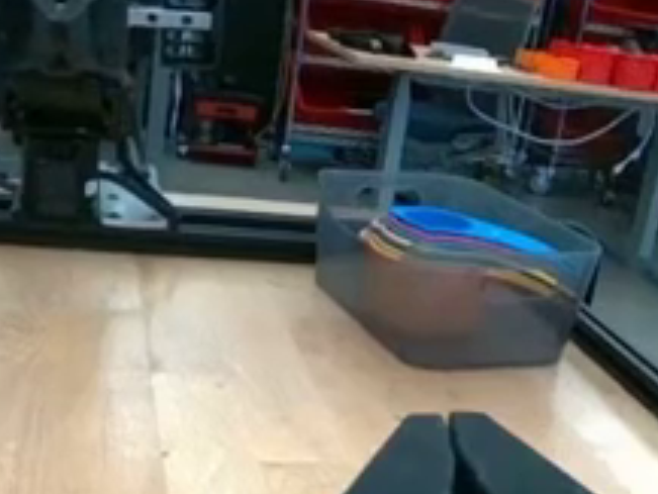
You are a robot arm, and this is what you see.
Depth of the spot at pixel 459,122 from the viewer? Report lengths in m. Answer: 4.11 metres
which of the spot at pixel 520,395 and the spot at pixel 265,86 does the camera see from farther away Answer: the spot at pixel 265,86
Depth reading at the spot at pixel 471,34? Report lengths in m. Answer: 3.91 metres
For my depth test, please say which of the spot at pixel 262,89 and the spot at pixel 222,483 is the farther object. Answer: the spot at pixel 262,89
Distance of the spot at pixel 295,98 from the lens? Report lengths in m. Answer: 4.35 metres
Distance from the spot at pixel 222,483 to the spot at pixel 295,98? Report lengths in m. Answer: 3.98 metres
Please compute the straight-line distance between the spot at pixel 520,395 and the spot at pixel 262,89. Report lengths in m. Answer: 3.90 metres
